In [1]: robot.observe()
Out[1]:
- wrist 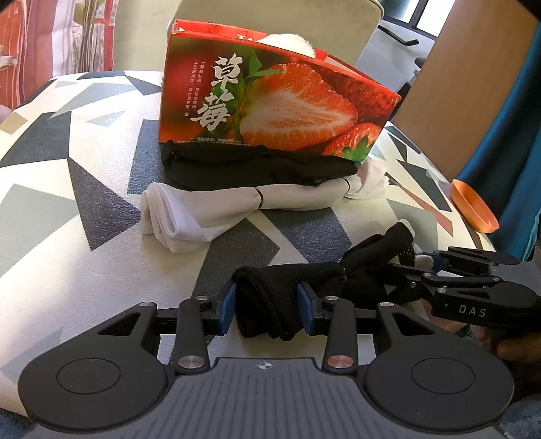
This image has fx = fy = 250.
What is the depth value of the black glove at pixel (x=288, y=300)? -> 137 millimetres.
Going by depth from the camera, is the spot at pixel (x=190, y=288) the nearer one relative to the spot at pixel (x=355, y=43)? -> Yes.
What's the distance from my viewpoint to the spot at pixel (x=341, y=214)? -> 269 millimetres.
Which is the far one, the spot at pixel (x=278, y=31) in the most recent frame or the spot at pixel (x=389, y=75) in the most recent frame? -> The spot at pixel (x=389, y=75) in the most recent frame.
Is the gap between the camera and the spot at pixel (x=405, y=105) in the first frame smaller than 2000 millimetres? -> Yes.
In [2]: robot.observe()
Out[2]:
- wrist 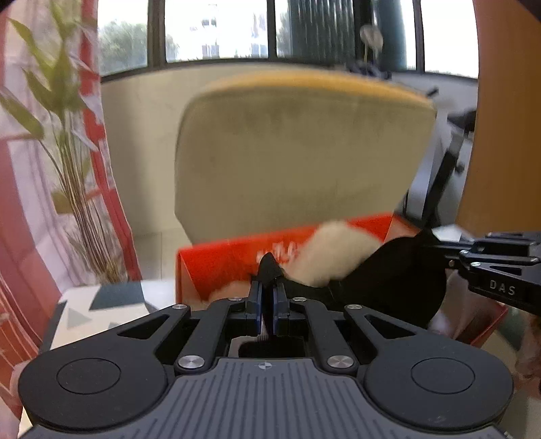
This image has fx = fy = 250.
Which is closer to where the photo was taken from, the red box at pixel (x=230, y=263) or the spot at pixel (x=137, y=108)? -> The red box at pixel (x=230, y=263).
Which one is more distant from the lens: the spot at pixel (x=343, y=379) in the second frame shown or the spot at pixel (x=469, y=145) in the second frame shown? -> The spot at pixel (x=469, y=145) in the second frame shown.
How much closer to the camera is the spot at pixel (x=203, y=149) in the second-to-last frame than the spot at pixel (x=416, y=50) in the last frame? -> 850 millimetres.
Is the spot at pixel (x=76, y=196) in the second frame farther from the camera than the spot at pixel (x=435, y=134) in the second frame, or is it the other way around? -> The spot at pixel (x=435, y=134) in the second frame.
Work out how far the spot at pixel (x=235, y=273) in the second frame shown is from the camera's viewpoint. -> 311 millimetres.
